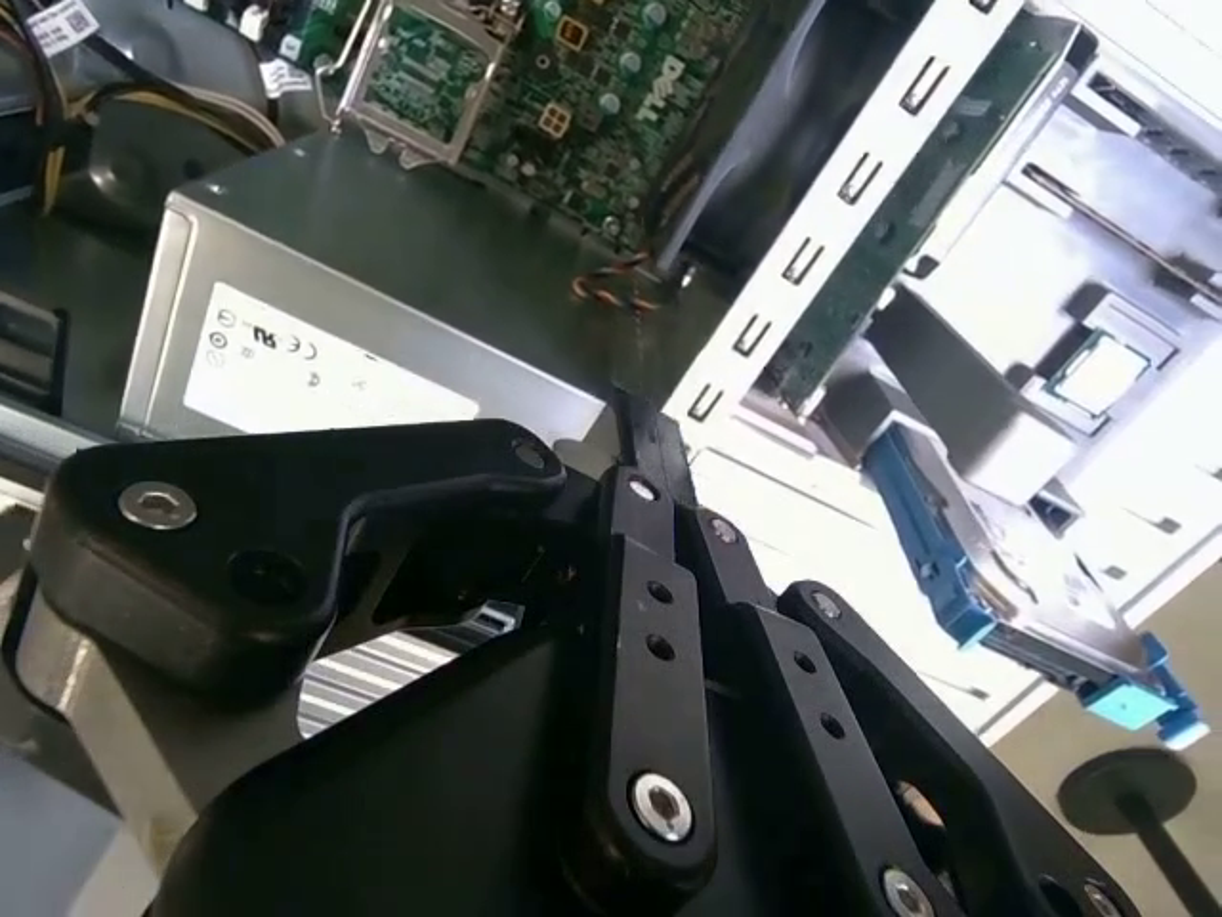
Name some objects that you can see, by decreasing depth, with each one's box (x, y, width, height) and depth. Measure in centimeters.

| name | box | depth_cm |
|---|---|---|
| green circuit board | [367, 0, 385, 250] | 30.9 |
| green circuit board | [762, 11, 317, 400] | 25.4 |
| silver power supply unit | [120, 134, 607, 307] | 20.3 |

